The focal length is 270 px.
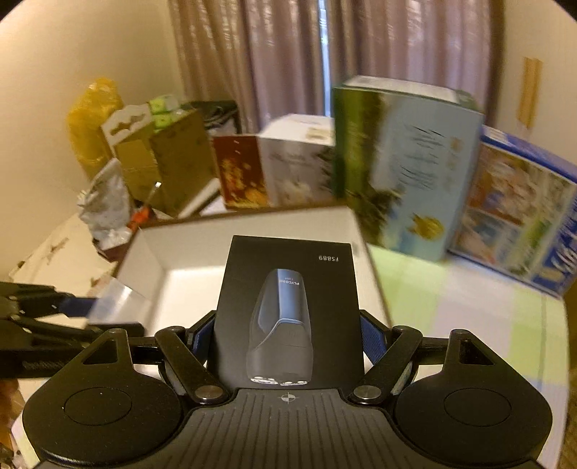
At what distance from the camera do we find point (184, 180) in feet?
3.906

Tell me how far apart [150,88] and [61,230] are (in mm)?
1070

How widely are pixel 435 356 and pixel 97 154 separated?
5.062ft

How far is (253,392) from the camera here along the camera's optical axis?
5.8 centimetres

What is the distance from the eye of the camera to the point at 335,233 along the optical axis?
0.409 metres

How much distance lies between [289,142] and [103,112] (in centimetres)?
126.2

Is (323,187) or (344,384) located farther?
(323,187)

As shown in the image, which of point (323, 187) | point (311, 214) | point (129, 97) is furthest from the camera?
point (129, 97)

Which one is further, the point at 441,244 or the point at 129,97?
the point at 129,97

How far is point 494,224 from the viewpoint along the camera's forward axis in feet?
1.137

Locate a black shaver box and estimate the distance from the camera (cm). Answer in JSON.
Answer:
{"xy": [289, 299], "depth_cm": 11.8}

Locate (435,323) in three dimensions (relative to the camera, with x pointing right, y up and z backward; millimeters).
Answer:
(217, -108, -344)

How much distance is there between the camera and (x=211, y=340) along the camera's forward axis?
0.364ft

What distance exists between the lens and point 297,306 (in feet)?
0.382

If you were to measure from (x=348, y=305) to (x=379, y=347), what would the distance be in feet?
0.090

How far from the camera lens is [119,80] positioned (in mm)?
1178

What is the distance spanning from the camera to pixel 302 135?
1.327 feet

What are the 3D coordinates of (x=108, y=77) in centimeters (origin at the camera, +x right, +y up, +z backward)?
(-107.5, 102.8, -110.2)
